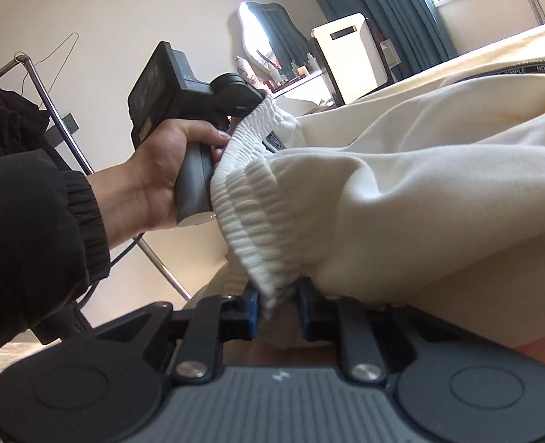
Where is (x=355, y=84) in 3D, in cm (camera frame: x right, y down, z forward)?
(33.6, -55.4, 108.0)

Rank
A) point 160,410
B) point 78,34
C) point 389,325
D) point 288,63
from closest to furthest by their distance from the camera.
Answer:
point 160,410
point 389,325
point 78,34
point 288,63

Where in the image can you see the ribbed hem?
(246, 196)

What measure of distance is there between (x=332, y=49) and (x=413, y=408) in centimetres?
118.6

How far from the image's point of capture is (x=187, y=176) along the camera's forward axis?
0.770 ft

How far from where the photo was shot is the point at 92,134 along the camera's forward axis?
1.069 meters

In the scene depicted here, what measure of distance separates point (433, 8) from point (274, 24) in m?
0.864

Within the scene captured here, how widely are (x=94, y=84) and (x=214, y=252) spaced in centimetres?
96.4

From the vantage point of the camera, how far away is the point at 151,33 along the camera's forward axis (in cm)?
110.4

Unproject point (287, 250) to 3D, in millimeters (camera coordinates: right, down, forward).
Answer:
(6, 11, 116)

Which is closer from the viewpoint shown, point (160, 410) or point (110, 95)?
point (160, 410)

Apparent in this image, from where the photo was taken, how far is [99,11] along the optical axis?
954 millimetres

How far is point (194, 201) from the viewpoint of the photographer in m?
0.231

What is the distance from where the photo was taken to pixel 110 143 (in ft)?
3.659

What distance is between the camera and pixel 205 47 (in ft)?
4.014

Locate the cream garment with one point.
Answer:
(425,180)

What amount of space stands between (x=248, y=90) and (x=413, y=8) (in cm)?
149.4

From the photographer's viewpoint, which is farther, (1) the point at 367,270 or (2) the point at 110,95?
(2) the point at 110,95

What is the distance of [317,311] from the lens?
0.092 metres
